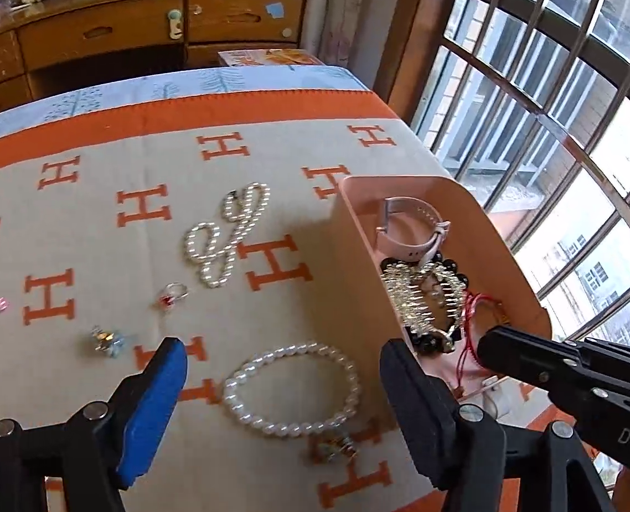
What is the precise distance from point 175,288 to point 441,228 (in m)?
0.205

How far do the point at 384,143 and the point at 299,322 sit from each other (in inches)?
10.00

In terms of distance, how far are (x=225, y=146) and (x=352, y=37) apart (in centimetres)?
80.6

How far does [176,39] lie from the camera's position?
75.4 cm

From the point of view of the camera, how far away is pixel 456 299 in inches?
9.24

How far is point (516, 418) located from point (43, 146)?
1.749 ft

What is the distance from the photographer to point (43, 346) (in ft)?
0.558

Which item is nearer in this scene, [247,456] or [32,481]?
[32,481]

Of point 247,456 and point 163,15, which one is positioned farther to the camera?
point 163,15

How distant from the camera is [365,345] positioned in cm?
22.4

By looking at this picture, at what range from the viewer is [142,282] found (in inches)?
8.56

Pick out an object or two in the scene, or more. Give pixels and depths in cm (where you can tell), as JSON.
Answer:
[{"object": "pearl bracelet", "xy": [293, 391]}, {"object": "pearl necklace", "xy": [226, 236]}, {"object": "ring", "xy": [174, 294]}, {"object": "jewelry-strewn blanket", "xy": [71, 225], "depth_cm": 23.1}]

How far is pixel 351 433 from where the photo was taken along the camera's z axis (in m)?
0.186

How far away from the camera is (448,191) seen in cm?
29.1

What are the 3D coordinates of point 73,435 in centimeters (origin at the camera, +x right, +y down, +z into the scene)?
(-5.5, 4.3, 5.6)

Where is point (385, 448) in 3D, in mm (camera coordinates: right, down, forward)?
(46, 118, 184)

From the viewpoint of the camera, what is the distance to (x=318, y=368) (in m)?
0.208

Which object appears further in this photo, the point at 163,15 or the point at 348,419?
the point at 163,15
